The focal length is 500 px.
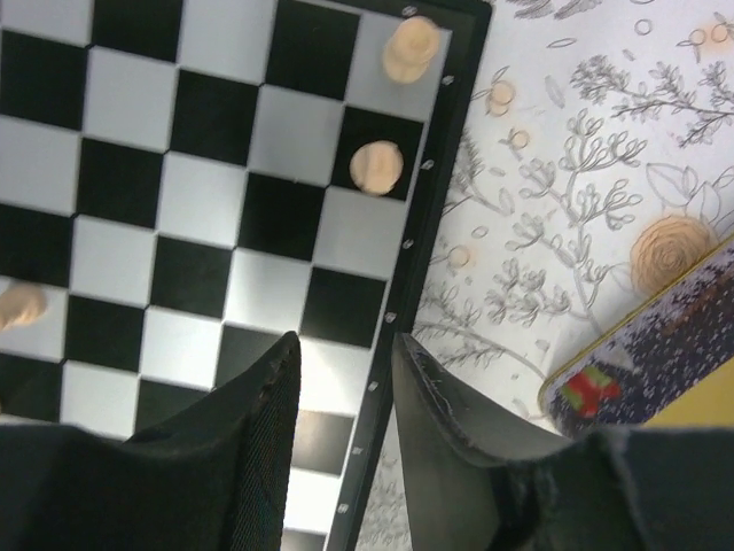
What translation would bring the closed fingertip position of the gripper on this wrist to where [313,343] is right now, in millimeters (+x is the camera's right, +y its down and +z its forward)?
(-17, 9, 60)

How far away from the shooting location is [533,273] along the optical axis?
8.82 inches

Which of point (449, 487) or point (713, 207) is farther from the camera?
point (713, 207)

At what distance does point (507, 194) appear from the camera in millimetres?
215

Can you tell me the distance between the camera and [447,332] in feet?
0.750

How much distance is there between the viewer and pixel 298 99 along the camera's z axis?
7.32 inches

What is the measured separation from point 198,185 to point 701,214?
21.4 cm

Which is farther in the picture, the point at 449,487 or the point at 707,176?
the point at 707,176

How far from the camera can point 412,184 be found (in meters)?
0.196

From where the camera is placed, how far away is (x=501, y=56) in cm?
20.2

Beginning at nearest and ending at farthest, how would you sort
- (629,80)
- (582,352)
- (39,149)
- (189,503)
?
(189,503) → (39,149) → (629,80) → (582,352)

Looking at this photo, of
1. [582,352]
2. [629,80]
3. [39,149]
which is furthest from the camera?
[582,352]

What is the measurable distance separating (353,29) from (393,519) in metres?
0.222

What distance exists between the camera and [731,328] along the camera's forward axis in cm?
18.5

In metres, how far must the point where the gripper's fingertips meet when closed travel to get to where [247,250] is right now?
0.071

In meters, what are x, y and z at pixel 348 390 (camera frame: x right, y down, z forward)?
(-0.008, 0.050, 0.215)

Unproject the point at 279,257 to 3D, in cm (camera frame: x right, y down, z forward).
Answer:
(-3.6, -0.7, 19.9)

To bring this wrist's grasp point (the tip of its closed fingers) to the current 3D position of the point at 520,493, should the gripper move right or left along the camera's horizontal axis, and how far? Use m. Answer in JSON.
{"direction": "right", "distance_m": 0.021}

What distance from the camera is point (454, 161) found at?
194 millimetres

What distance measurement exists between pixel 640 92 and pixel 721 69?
0.111 feet

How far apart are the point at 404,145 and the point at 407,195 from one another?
1.9cm

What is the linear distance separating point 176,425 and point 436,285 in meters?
0.159

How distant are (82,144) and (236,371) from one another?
10.8 centimetres

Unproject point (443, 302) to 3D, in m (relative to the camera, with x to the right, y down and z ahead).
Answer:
(0.034, 0.012, 0.225)

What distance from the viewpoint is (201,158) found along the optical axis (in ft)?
0.619

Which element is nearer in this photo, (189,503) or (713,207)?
(189,503)

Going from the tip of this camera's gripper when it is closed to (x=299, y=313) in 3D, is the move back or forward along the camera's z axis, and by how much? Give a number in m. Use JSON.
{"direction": "forward", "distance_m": 0.056}
